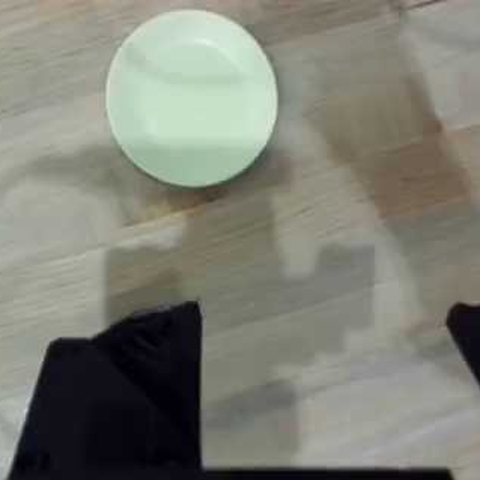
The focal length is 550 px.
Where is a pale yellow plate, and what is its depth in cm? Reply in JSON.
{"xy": [191, 83], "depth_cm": 36.8}
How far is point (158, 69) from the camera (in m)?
0.365
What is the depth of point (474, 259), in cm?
40.6
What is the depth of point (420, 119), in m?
0.391
